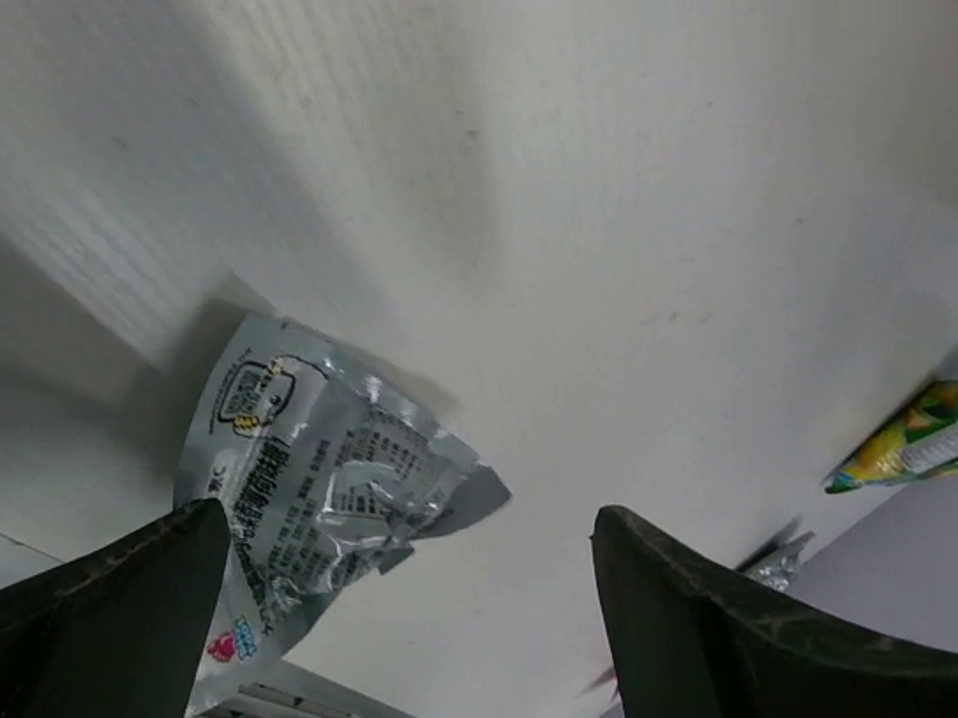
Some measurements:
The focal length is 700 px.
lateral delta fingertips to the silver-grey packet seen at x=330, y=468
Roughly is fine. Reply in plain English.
2 centimetres left, roughly.
